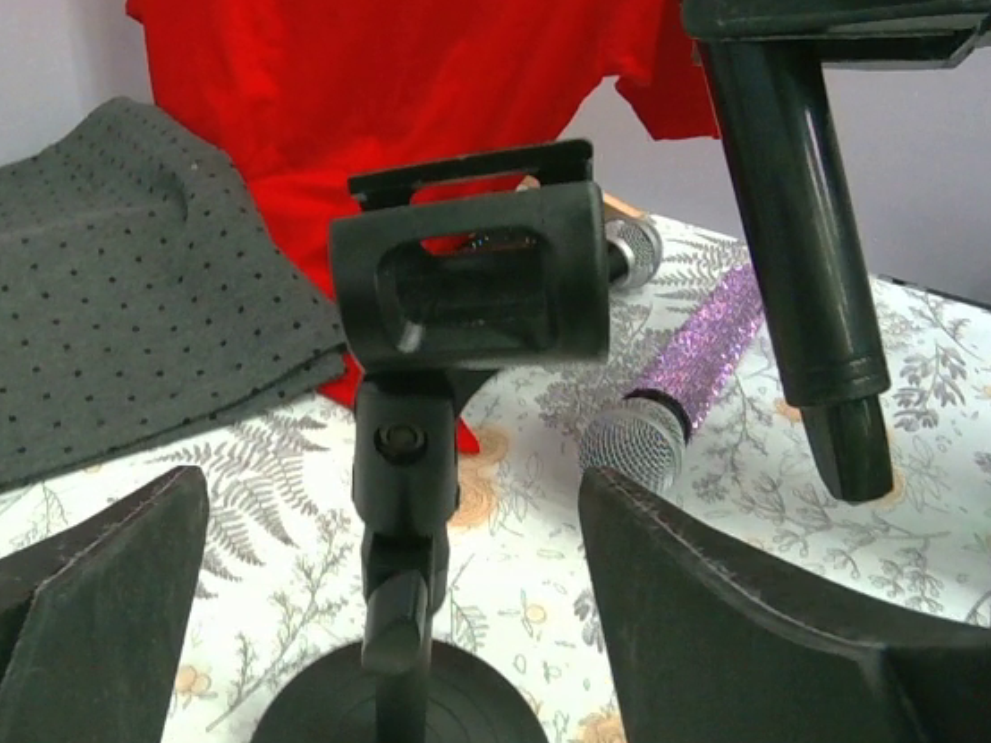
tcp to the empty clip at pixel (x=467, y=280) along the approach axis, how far Around 14 millimetres.
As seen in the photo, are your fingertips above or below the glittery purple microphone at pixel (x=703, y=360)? Below.
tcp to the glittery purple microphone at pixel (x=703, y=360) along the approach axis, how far Around 194 millimetres.
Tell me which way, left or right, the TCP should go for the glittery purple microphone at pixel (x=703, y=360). Right.
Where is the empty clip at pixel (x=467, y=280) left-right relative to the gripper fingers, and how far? Right by 12 millimetres.
